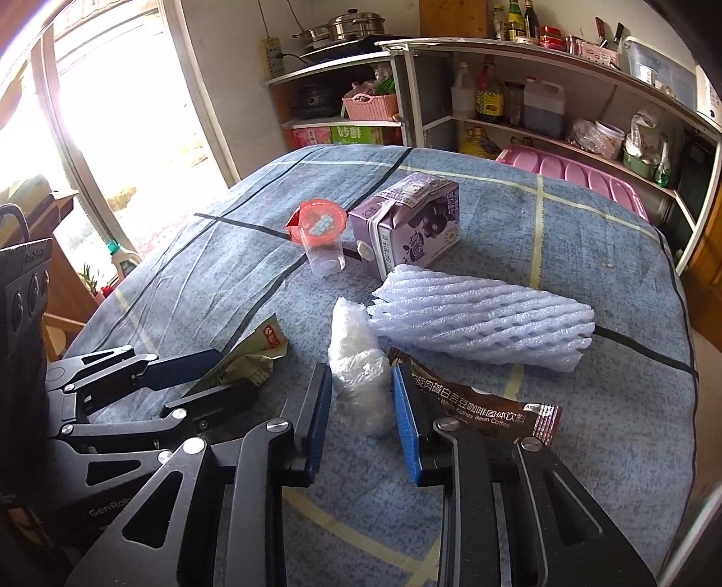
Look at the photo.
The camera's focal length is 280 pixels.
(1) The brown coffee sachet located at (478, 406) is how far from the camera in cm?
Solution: 11.4cm.
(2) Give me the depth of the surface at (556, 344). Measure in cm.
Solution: 10.1cm.
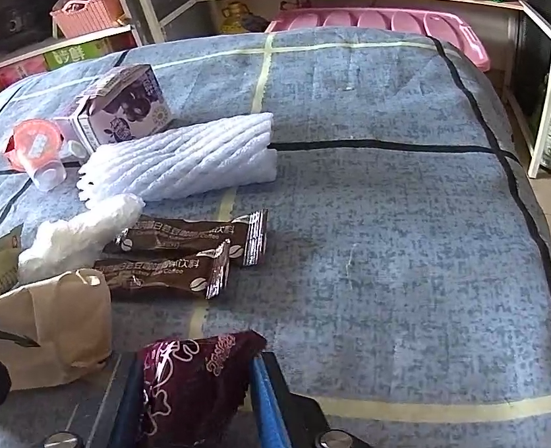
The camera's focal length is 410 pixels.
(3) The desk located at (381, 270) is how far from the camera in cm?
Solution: 17.1cm.
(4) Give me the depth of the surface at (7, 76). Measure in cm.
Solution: 115.5cm.
